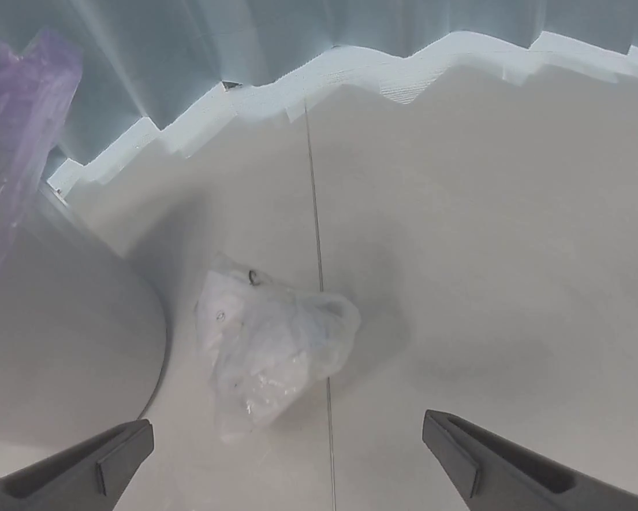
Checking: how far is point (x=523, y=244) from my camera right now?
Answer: 21.4 cm.
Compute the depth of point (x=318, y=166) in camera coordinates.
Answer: 31.5 cm.
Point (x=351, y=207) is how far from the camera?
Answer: 27.2 cm.
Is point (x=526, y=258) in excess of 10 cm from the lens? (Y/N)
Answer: Y.
